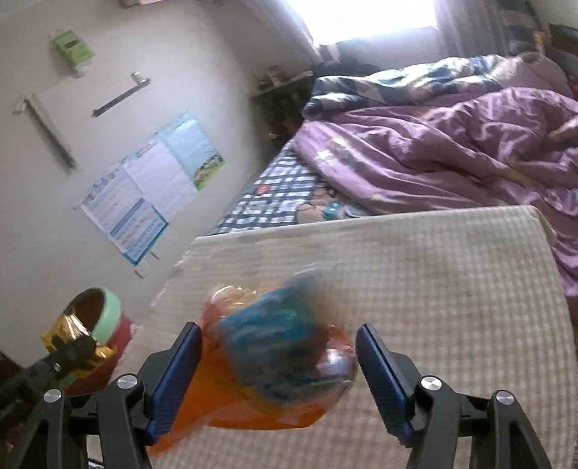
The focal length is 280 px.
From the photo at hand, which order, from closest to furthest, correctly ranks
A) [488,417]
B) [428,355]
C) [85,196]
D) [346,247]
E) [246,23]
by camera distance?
1. [488,417]
2. [428,355]
3. [346,247]
4. [85,196]
5. [246,23]

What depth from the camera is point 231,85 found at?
2.317 meters

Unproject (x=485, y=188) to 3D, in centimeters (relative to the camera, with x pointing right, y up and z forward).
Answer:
(59.5, 15.4, 67.6)

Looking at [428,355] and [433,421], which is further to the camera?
[428,355]

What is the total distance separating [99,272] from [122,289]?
195 mm

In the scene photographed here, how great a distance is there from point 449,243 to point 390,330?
0.385 feet

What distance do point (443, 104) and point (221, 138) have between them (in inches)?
69.10

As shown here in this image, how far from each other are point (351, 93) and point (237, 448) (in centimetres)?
170.5

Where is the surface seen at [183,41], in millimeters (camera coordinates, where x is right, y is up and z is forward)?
(-873, 1693, 1827)

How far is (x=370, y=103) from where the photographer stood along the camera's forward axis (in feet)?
4.511

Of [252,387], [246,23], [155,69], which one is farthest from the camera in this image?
[246,23]

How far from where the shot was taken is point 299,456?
6.46 inches

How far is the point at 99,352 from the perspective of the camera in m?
0.157

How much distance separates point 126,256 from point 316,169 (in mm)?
1241

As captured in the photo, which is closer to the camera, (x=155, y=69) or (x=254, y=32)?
(x=155, y=69)

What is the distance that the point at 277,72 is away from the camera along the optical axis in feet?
8.431

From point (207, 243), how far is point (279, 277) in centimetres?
19.1

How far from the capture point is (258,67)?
102.12 inches

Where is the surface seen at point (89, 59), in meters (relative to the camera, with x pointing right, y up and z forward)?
(-1.245, 1.168, 1.150)

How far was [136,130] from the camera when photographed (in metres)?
1.569

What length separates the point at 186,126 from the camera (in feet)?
6.307

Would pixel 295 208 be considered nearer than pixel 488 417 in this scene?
No

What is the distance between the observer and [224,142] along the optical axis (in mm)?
2256
